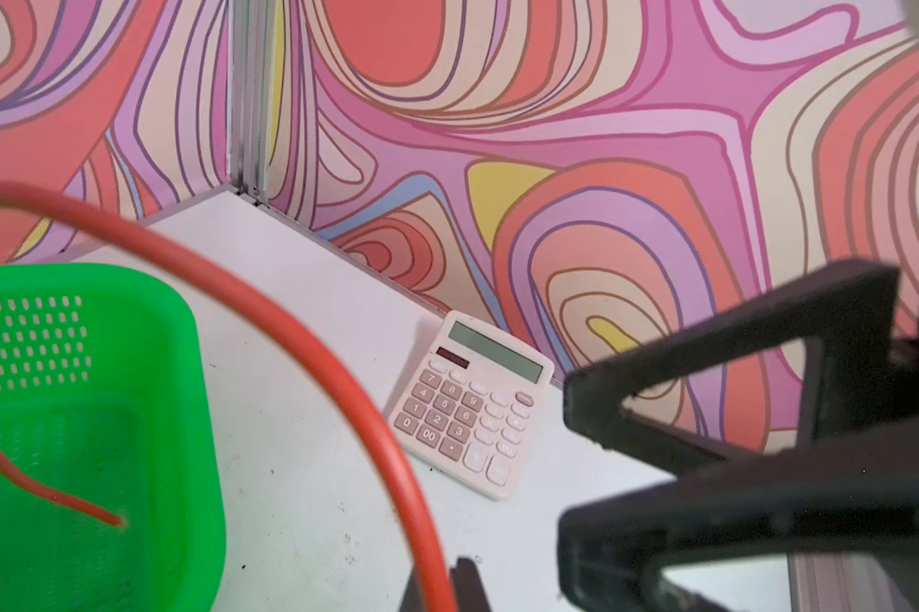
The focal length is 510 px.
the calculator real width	11.9 centimeters
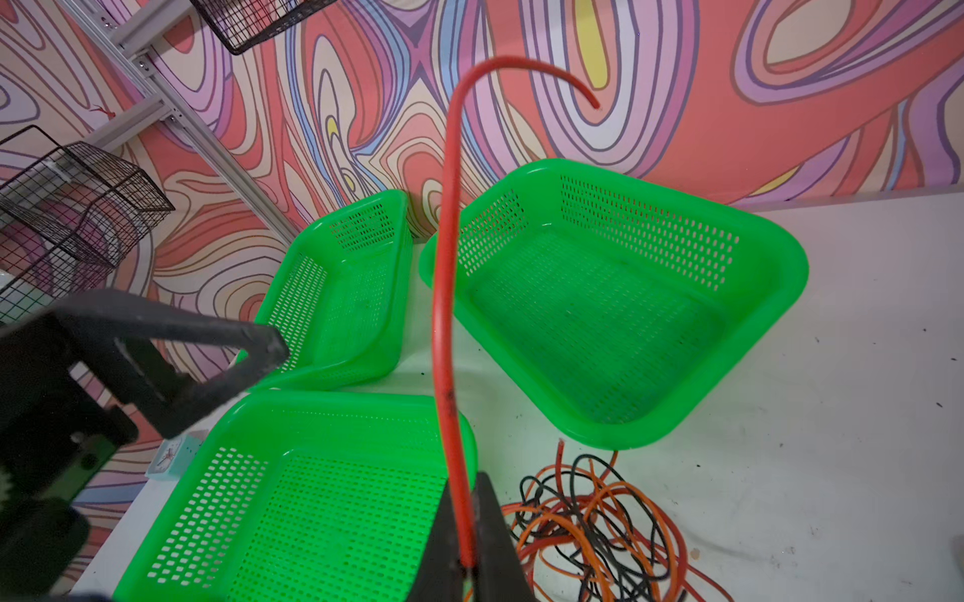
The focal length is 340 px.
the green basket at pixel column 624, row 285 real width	26.6 centimeters
